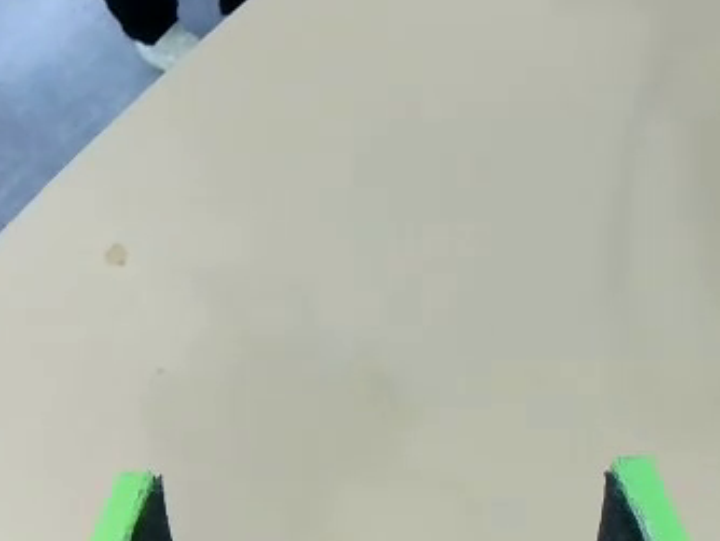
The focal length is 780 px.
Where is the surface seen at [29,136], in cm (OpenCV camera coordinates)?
(-80.3, -32.3, 176.5)

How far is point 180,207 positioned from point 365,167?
14.8 centimetres

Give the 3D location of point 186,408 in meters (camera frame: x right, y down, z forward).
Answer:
(-0.124, 0.098, 0.541)

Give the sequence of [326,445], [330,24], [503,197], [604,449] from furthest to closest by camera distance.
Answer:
[330,24], [503,197], [326,445], [604,449]

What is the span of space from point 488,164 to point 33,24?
174.8 cm

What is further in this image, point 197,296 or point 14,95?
point 14,95

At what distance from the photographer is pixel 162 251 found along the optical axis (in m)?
0.587

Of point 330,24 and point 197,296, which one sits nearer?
point 197,296

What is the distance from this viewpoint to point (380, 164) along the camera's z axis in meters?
0.582

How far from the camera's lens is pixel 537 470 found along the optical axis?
0.488 meters

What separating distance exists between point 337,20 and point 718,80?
31.7 cm

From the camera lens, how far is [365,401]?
0.523 m

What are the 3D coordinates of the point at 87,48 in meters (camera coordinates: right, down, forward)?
(-0.686, -0.555, 1.831)

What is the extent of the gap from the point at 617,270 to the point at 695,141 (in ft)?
0.407

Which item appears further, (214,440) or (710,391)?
(214,440)

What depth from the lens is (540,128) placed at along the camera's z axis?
57.1cm

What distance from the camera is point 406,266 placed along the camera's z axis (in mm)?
551

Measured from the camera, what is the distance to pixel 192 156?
61.2 centimetres

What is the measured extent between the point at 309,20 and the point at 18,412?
0.399m

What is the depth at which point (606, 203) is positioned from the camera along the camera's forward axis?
542 mm

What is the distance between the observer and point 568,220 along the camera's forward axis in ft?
1.780

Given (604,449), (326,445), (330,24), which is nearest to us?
(604,449)

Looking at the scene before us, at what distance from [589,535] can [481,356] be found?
0.458ft
